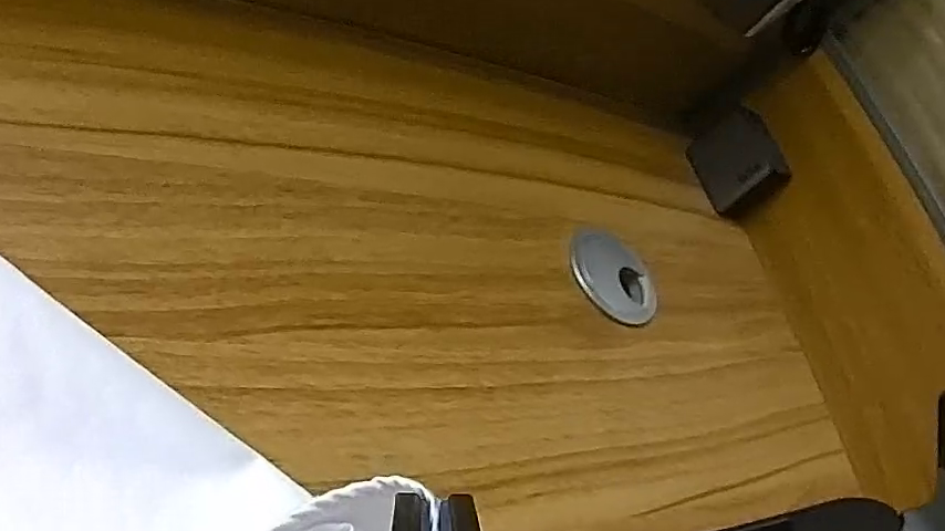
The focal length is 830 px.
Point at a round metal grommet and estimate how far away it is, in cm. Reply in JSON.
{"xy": [618, 282], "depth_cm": 40.4}
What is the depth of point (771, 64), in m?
0.500
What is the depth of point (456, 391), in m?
0.308
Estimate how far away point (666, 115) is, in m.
0.537
